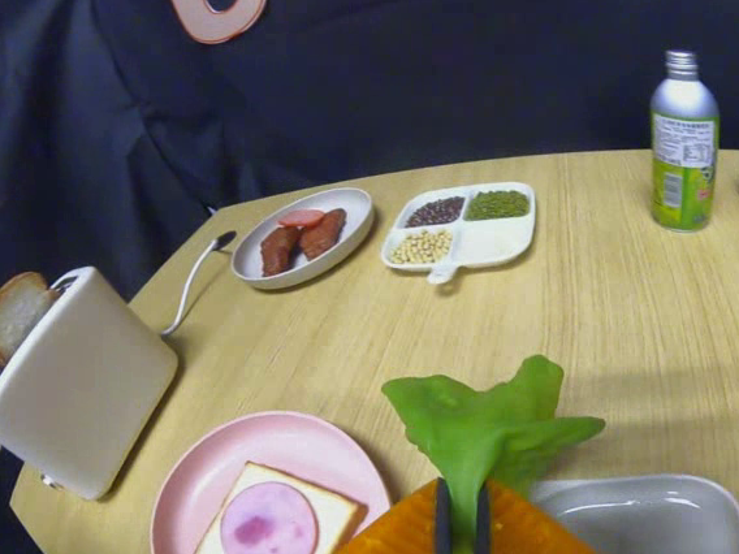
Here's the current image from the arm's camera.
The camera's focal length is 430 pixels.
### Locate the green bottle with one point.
(683, 145)

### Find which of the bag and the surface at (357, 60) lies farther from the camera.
I can't see the bag here.

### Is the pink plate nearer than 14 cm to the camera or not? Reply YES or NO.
NO.

